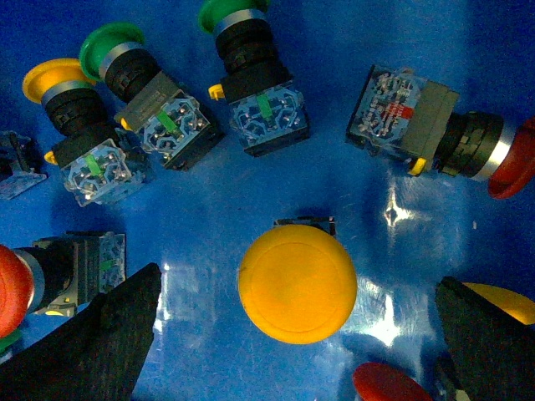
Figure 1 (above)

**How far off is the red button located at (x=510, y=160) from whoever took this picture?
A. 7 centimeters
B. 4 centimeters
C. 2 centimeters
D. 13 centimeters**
D

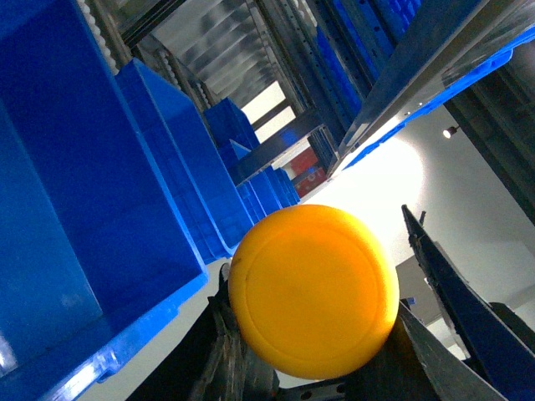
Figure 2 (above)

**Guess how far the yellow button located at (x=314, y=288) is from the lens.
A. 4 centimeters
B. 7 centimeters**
B

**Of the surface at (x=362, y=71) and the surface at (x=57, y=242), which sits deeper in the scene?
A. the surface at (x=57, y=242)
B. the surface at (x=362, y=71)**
B

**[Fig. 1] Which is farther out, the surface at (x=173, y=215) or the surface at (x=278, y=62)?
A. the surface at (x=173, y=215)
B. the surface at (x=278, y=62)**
A

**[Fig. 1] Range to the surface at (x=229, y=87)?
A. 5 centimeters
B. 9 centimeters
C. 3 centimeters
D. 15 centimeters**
D

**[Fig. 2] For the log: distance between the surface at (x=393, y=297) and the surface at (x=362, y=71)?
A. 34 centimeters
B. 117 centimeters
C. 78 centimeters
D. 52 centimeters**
D

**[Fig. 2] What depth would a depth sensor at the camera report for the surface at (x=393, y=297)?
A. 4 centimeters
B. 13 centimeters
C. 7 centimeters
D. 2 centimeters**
C

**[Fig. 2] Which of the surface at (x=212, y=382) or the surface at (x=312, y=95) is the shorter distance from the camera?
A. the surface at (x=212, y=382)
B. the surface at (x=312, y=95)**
A

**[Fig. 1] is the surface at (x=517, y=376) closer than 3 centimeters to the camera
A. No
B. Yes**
A

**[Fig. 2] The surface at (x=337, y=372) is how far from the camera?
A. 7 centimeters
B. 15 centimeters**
A

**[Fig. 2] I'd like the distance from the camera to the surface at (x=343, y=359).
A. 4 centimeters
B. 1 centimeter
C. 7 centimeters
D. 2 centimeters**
C

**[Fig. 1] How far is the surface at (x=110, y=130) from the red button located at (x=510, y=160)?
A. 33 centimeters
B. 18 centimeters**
B

